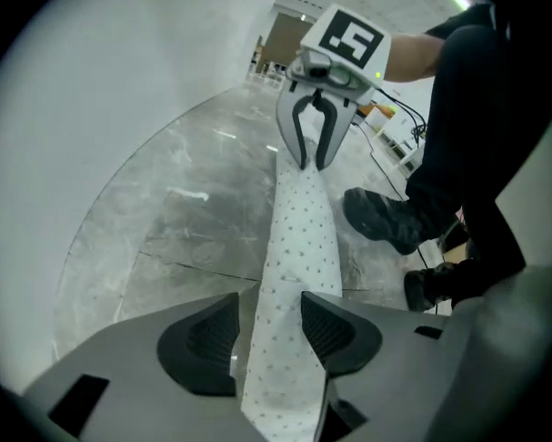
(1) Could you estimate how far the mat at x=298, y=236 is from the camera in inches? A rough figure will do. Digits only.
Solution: 5
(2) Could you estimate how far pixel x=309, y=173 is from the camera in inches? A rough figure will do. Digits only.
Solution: 7
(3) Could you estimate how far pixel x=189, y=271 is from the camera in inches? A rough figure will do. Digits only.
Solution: 5
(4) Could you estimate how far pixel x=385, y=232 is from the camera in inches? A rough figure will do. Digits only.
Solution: 10
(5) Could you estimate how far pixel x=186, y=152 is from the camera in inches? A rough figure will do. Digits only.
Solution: 8
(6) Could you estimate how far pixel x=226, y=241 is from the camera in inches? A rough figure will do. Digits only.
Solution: 6
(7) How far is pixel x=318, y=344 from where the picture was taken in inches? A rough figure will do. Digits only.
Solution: 3
